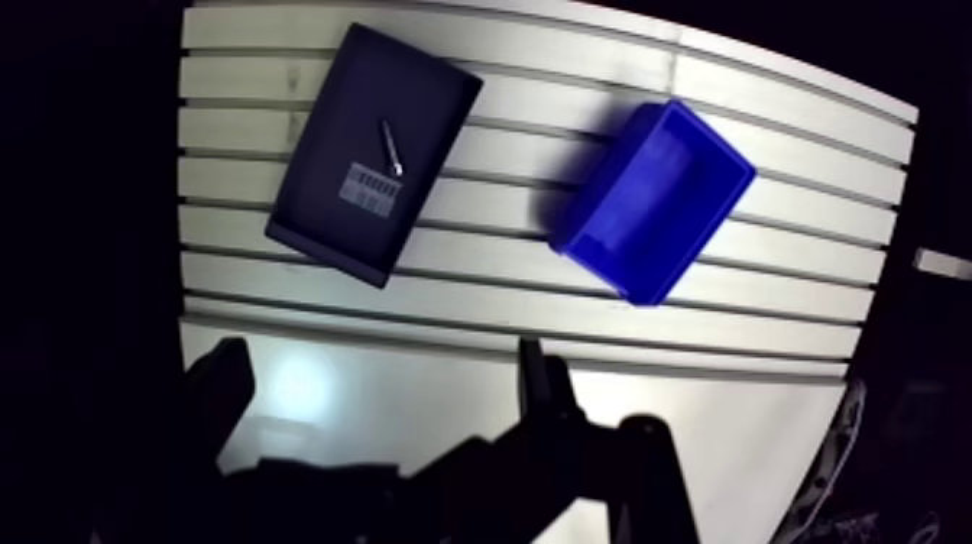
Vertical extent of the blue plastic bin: 3.0 inches
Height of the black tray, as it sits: 1.0 inches
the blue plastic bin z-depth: 19.8 inches
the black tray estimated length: 8.3 inches
